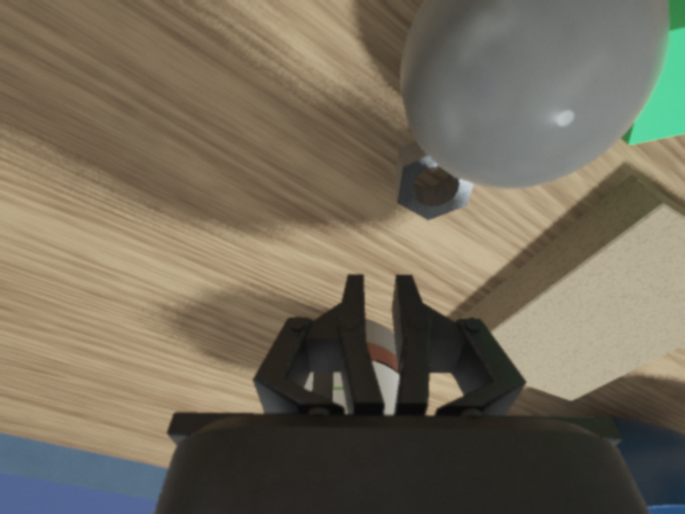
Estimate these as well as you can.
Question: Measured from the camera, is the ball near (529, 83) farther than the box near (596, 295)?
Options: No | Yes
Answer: No

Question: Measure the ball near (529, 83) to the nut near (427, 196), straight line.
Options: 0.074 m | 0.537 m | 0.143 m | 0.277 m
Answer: 0.074 m

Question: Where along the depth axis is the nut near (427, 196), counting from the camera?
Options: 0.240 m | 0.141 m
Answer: 0.141 m

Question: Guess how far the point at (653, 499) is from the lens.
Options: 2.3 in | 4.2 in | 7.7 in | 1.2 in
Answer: 7.7 in

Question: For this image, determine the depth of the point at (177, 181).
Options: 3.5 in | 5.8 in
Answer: 5.8 in

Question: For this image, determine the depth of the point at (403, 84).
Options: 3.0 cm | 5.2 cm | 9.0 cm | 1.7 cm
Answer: 9.0 cm

